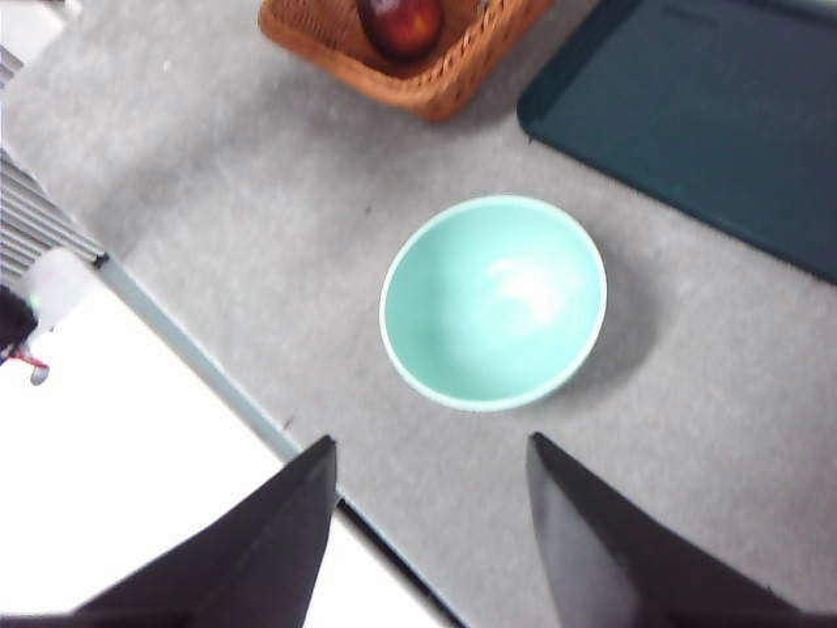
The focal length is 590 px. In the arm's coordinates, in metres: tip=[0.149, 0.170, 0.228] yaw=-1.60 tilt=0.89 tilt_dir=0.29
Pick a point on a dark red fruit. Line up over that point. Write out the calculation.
Dark red fruit: pixel (403, 24)
Going straight down, the gripper lands at: (576, 545)
Gap right in the image ~ -0.077 m
Gap up in the image ~ 0.341 m
Image right, in the arm's axes = (cos(yaw), sin(yaw)) = (cos(-1.60), sin(-1.60)) = (-0.029, -1.000)
Image up, in the arm's axes = (-sin(yaw), cos(yaw)) = (1.000, -0.029)
Move = gap right * image right + gap up * image up = -0.077 * (-0.029, -1.000) + 0.341 * (1.000, -0.029) = (0.343, 0.067) m
Goal = tip + move = (0.149, 0.170) + (0.343, 0.067) = (0.492, 0.237) m
Length of the move = sqrt(0.343**2 + 0.067**2) = 0.349 m
Already lined up (within 0.02 m)? 0.349 >= 0.02, so no
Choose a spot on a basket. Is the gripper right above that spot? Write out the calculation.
Basket: pixel (432, 72)
Going straight down, the gripper lands at: (576, 545)
Gap right in the image ~ -0.050 m
Gap up in the image ~ 0.270 m
Image right, in the arm's axes = (cos(yaw), sin(yaw)) = (cos(-1.60), sin(-1.60)) = (-0.029, -1.000)
Image up, in the arm's axes = (-sin(yaw), cos(yaw)) = (1.000, -0.029)
Move = gap right * image right + gap up * image up = -0.050 * (-0.029, -1.000) + 0.270 * (1.000, -0.029) = (0.271, 0.042) m
Goal = tip + move = (0.149, 0.170) + (0.271, 0.042) = (0.420, 0.212) m
Length of the move = sqrt(0.271**2 + 0.042**2) = 0.274 m
Lined up (within 0.02 m)? 0.274 >= 0.02, so no
